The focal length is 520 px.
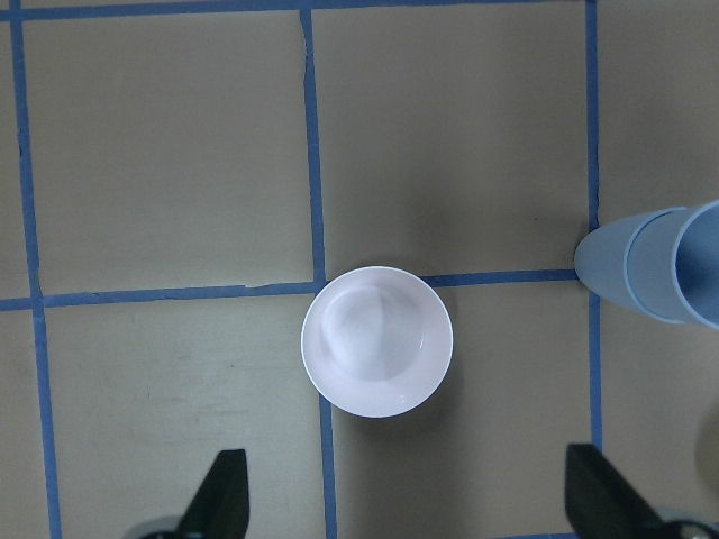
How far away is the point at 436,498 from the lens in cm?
46.1

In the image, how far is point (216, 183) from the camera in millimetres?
440

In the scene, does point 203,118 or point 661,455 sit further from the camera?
point 661,455

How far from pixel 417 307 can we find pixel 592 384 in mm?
173

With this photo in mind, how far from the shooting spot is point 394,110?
442mm

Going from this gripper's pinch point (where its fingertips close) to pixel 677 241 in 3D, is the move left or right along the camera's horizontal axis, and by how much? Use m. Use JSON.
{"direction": "right", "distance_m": 0.178}

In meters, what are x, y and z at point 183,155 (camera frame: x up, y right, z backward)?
(0.095, -0.152, -0.438)

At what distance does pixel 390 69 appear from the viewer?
0.440m

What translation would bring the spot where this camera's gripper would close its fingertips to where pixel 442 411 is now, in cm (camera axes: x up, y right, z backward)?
(-6.7, 5.6, -29.7)

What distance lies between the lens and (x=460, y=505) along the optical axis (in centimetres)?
46.2

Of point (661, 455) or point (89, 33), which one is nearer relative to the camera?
point (89, 33)

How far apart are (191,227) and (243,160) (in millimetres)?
72

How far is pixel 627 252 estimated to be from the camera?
1.162 feet

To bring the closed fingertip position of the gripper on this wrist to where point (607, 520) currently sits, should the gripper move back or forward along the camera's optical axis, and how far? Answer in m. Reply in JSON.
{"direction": "back", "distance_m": 0.040}

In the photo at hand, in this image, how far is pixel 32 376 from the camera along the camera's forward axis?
44.4 centimetres

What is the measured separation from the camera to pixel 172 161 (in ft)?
1.438

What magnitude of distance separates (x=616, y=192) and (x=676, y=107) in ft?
0.296

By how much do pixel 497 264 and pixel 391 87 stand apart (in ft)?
0.580

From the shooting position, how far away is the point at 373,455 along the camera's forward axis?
1.501ft

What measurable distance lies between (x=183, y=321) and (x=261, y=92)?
206 millimetres

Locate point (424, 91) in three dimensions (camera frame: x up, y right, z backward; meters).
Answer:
(0.151, 0.051, -0.442)

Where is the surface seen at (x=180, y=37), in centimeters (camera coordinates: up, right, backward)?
(19.3, -15.4, -43.3)

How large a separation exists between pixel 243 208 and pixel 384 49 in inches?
7.08

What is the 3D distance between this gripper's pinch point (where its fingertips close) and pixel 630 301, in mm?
269
